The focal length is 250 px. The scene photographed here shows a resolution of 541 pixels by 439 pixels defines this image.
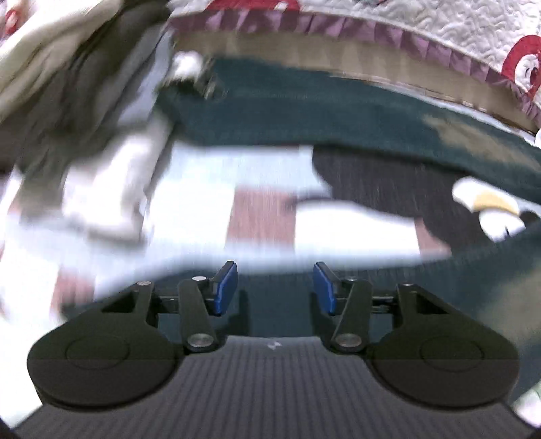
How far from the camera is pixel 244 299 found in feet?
0.693

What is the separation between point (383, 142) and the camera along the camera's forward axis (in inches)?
12.51

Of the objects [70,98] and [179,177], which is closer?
[70,98]

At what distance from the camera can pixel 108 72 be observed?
18.5cm

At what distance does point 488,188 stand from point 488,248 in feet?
0.387

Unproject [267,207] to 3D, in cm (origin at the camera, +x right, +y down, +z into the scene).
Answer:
(-0.5, -0.3, 26.5)

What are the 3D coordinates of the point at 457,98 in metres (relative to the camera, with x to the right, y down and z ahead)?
(0.418, -0.252, 0.416)

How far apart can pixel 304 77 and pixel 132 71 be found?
291 millimetres

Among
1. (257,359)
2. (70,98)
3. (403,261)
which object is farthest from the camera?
(403,261)

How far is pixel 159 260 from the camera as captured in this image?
229 millimetres

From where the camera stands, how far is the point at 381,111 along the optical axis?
1.162 feet

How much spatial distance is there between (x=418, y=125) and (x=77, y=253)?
0.505 meters

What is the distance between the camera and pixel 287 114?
0.343 meters

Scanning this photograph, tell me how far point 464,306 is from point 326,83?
39.5 cm

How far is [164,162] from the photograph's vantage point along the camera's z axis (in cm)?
30.2

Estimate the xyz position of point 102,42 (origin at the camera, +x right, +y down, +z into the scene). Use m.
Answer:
(-0.170, -0.169, 0.168)

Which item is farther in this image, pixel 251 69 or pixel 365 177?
pixel 251 69

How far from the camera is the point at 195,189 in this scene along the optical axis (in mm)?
280

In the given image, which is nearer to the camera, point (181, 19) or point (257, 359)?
point (257, 359)

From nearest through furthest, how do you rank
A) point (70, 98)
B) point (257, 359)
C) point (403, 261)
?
point (257, 359) → point (70, 98) → point (403, 261)

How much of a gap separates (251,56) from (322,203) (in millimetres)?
348

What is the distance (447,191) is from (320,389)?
336 millimetres

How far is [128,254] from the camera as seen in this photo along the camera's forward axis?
23.1 cm
